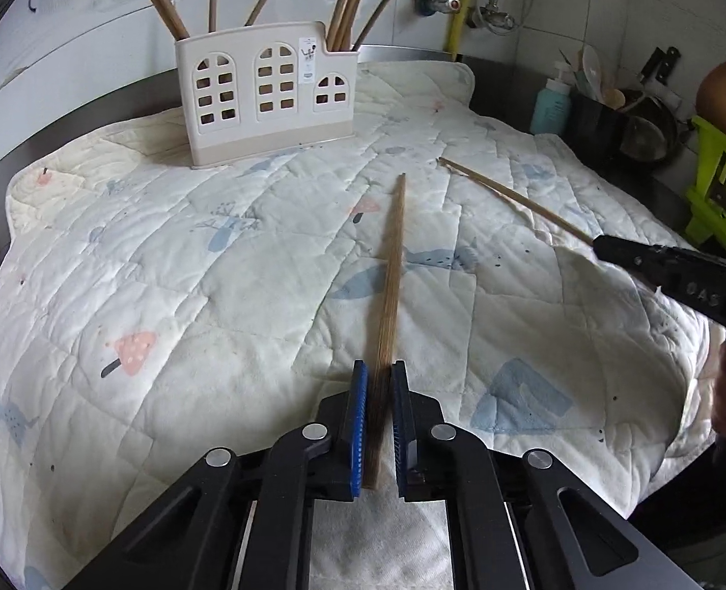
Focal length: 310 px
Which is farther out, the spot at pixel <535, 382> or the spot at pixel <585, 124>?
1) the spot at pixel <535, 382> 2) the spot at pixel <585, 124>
2)

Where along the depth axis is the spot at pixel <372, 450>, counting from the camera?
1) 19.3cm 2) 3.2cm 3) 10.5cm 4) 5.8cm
3)

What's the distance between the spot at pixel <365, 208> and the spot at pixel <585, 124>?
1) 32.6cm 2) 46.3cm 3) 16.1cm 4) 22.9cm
2)

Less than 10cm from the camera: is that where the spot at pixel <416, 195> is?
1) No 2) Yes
1)

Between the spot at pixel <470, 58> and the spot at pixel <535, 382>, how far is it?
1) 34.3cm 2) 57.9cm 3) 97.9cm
2)

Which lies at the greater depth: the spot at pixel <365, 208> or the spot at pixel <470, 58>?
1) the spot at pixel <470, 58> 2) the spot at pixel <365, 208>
1)

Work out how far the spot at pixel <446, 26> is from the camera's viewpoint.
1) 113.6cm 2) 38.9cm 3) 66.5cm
2)

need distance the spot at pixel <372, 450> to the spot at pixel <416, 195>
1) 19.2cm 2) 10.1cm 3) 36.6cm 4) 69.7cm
1)

